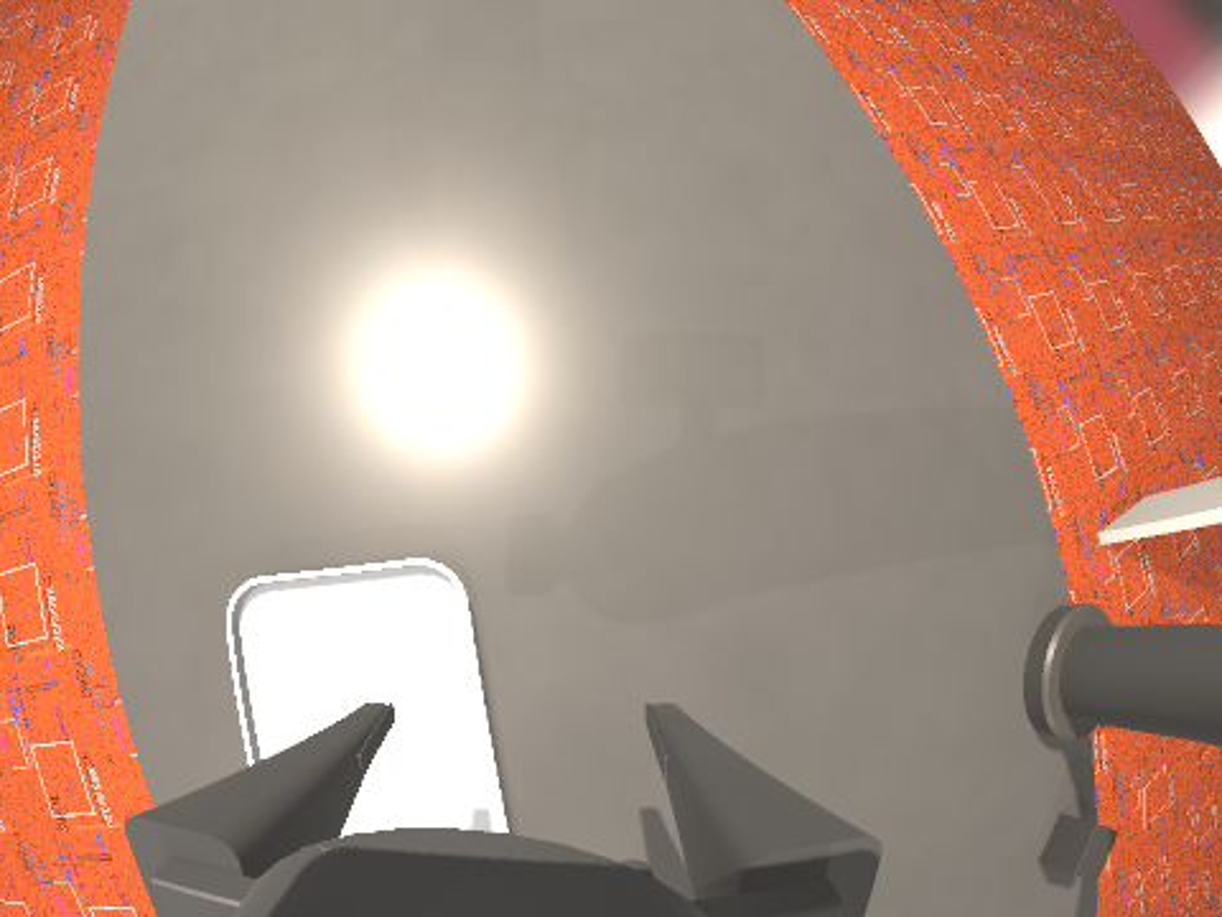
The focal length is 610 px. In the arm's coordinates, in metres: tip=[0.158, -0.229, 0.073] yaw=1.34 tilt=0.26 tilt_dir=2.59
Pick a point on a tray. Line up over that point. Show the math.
Tray: at (372, 655)
Spot straight below the gripper: (513, 658)
Gap right in the image ≈ -0.063 m
Gap up in the image ≈ 0.002 m
Image right, in the arm's axes = (cos(yaw), sin(yaw)) = (cos(1.34), sin(1.34)) = (0.229, 0.973)
Image up, in the arm's axes = (-sin(yaw), cos(yaw)) = (-0.973, 0.229)
Move = gap right · image right + gap up · image up = -0.063 · (0.229, 0.973) + 0.002 · (-0.973, 0.229) = (-0.016, -0.061) m
Goal = tip + move = (0.158, -0.229) + (-0.016, -0.061) = (0.142, -0.290) m
Distance to move = √((-0.016)² + (-0.061)²) = 0.063 m
Lined up to begin with (within 0.02 m)? 0.063 ≥ 0.02, so no
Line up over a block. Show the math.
Block: at (1078, 846)
Spot straight below the gripper: (513, 658)
Gap right in the image ≈ 0.346 m
Gap up in the image ≈ -0.165 m
Image right, in the arm's axes = (cos(yaw), sin(yaw)) = (cos(1.34), sin(1.34)) = (0.229, 0.973)
Image up, in the arm's axes = (-sin(yaw), cos(yaw)) = (-0.973, 0.229)
Move = gap right · image right + gap up · image up = 0.346 · (0.229, 0.973) + (-0.165) · (-0.973, 0.229) = (0.240, 0.299) m
Goal = tip + move = (0.158, -0.229) + (0.240, 0.299) = (0.398, 0.070) m
Distance to move = √(0.240² + 0.299²) = 0.383 m
Lined up to begin with (within 0.02 m)? 0.383 ≥ 0.02, so no
